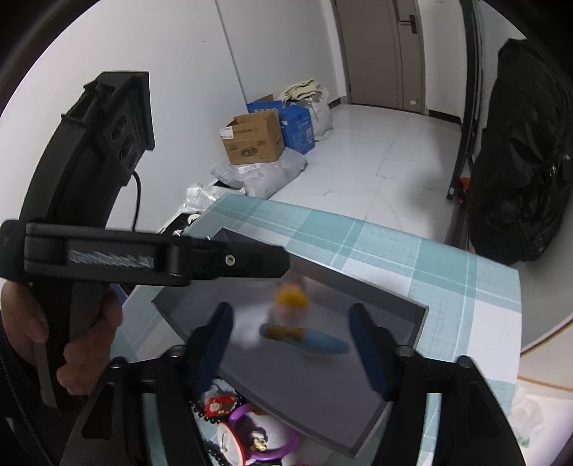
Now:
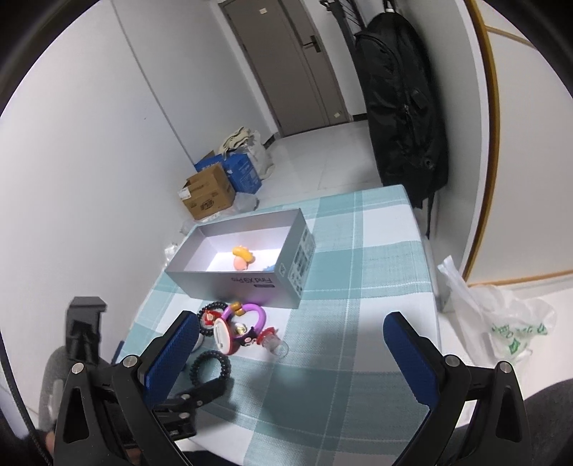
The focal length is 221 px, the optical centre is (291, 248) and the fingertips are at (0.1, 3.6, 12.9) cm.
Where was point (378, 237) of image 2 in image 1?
[483, 358]
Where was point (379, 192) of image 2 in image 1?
[494, 273]
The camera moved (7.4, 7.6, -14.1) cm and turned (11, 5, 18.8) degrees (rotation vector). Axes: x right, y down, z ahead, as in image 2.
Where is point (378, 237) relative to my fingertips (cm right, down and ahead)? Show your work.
Same point in image 1: (483, 358)
Lens distortion: too large to triangulate
Estimated depth ≈ 25.9 cm
Right of the camera ≈ 10.6 cm
Down from the camera ≈ -1.4 cm
Offset = (right, down, depth) - fingertips = (10.6, -1.4, 25.9) - (0.1, 3.6, 12.9) = (10.5, -5.0, 13.0) cm
If I closed now, would that point be between the fingertips? no
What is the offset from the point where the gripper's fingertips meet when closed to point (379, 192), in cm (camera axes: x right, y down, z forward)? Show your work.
Same point in image 1: (494, 273)
Lens distortion: too large to triangulate
Estimated depth ≈ 32.2 cm
Right of the camera ≈ 13.7 cm
Down from the camera ≈ -8.8 cm
Offset = (right, down, depth) - fingertips = (13.7, -8.8, 32.2) - (0.1, 3.6, 12.9) = (13.6, -12.4, 19.3) cm
If I closed now, would that point be between the fingertips? no
